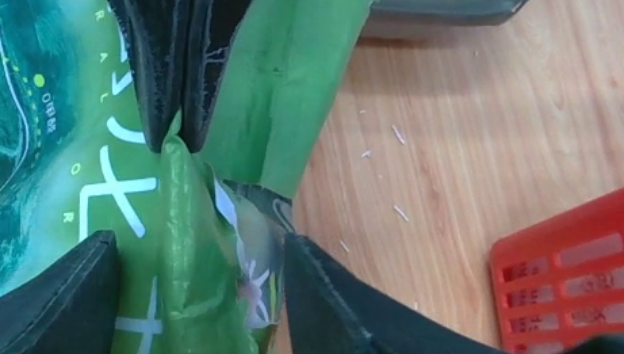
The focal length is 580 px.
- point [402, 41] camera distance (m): 0.404
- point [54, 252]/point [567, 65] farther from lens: point [567, 65]
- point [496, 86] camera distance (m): 0.423
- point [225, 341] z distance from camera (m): 0.122
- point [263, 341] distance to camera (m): 0.135
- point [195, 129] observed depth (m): 0.133
